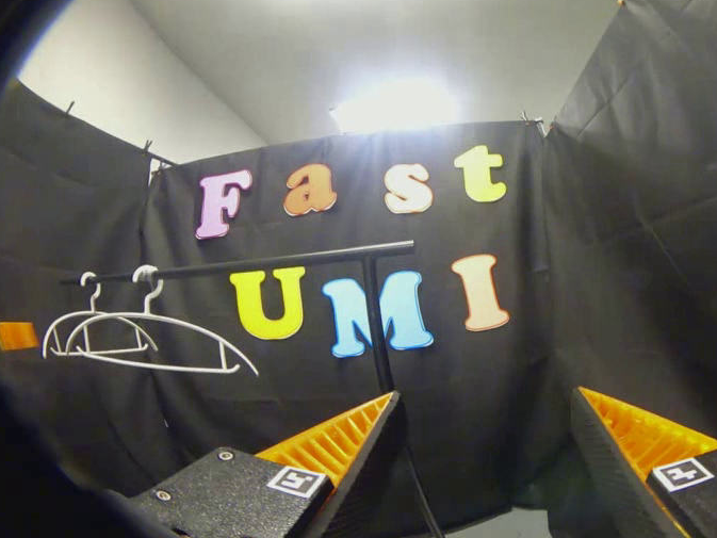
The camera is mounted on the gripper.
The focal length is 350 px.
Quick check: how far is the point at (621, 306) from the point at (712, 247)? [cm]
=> They're about 30.9 cm apart.
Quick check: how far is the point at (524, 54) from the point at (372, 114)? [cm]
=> They're about 140.4 cm apart.
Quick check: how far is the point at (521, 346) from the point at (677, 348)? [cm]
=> They're about 55.2 cm apart.
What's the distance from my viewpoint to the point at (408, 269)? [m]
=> It's about 1.034 m away.
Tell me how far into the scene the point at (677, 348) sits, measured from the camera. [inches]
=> Roughly 14.8 in.
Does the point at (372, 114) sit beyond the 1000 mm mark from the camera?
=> Yes.
